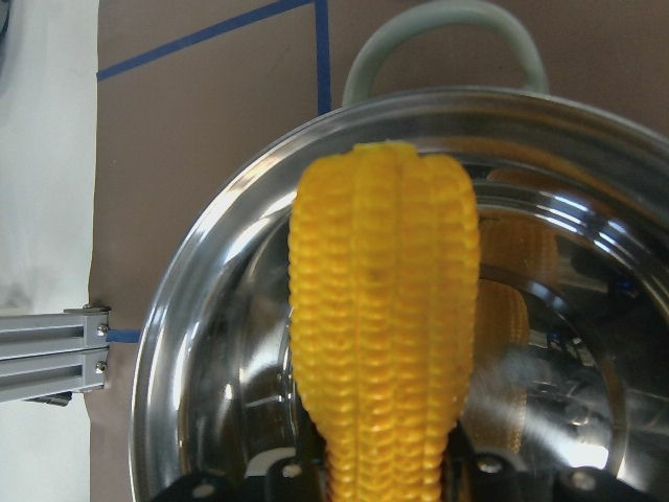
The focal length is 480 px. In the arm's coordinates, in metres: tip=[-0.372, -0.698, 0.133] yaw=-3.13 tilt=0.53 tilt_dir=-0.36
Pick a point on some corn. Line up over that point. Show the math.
Corn: pixel (384, 237)
Where the gripper would land: (468, 369)
Offset right in the image ≈ 0.028 m (measured in the arm's xy plane; from this camera angle, the point appears left of the landing spot)
Offset up in the image ≈ 0.057 m
Image right, in the arm's axes = (cos(yaw), sin(yaw)) = (cos(-3.13), sin(-3.13)) = (-1.000, -0.012)
Image up, in the arm's axes = (-sin(yaw), cos(yaw)) = (0.012, -1.000)
Move = offset right × image right + offset up × image up = 0.028 × (-1.000, -0.012) + 0.057 × (0.012, -1.000) = (-0.027, -0.057) m
Goal = tip + move = (-0.372, -0.698) + (-0.027, -0.057) = (-0.399, -0.755) m
Length of the move = √((-0.027)² + (-0.057)²) = 0.063 m
Already lined up (within 0.02 m)? 0.063 ≥ 0.02, so no
